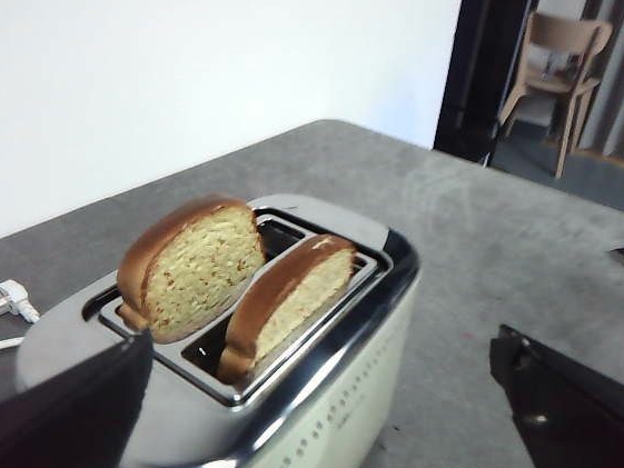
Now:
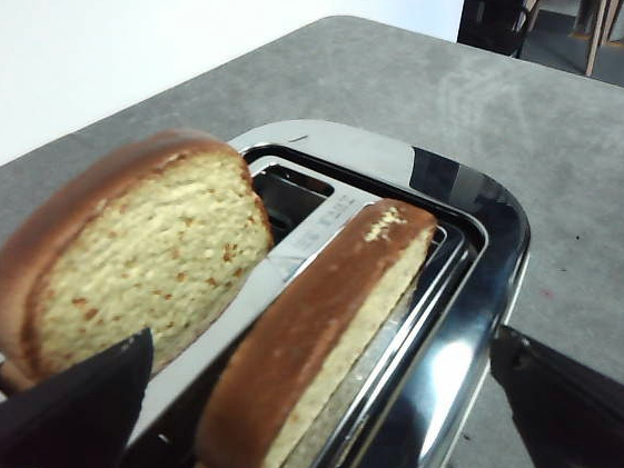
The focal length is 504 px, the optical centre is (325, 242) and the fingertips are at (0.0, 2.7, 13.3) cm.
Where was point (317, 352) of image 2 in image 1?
[285, 290]
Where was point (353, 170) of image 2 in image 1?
[318, 225]
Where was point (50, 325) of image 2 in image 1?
[153, 283]
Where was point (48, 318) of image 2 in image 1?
[153, 279]
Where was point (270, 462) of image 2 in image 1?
[260, 343]
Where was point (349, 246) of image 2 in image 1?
[304, 250]
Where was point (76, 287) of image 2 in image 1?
[167, 266]
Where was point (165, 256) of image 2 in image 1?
[208, 259]
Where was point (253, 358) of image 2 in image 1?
[256, 292]
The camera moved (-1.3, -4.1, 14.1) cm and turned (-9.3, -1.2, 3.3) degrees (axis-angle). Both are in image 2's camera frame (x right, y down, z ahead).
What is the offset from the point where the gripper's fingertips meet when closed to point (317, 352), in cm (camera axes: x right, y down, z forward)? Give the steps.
Match in image 1: (285, 290)
Lens distortion: small
Without the rotation = (285, 290) rotated by (9.3, 1.2, -3.3) degrees = (296, 210)
Shift in y = 210 - 352 = -142 px
Pixels from centre = 210 - 242 = -32 px
Depth = (focal length * move down - pixels from centre * move ahead) / shift = (504 * (-4.1) - (-32) * 14.1) / (-142) = (-2066.4 - (-451.2)) / (-142) = -1615.2 / (-142) = 11.4 cm
Right of the camera = (x - centre x) * depth / focal length = (317 - 325) * 11.4 / 504 = -0.2 cm
Down from the camera = (y - centre y) * depth / focal length = (352 - 242) * 11.4 / 504 = 2.5 cm
From the fingertips = (right, down, depth) - fingertips = (-0.2, 2.5, 11.4) - (0.0, 2.7, 13.3) = (-0.2, -0.2, -1.9) cm
Is that point where the fingertips would close? yes
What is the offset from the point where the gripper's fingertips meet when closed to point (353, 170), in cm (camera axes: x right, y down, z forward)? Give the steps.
Match in image 1: (318, 225)
Lens distortion: small
Without the rotation = (318, 225) rotated by (9.3, 1.2, -3.3) degrees = (325, 142)
Shift in x = 325 - 353 = -28 px
Pixels from centre = 325 - 325 = 0 px
Depth = (focal length * move right - pixels from centre * move ahead) / shift = (504 * (-1.3) - 0 * 14.1) / (-28) = (-655.2 - 0) / (-28) = -655.2 / (-28) = 23.4 cm
Right of the camera = (x - centre x) * depth / focal length = (353 - 325) * 23.4 / 504 = 1.3 cm
Down from the camera = (y - centre y) * depth / focal length = (170 - 242) * 23.4 / 504 = -3.3 cm
From the fingertips = (right, down, depth) - fingertips = (1.3, -3.3, 23.4) - (0.0, 2.7, 13.3) = (1.3, -6.0, 10.1) cm
Is that point where the fingertips would close? no
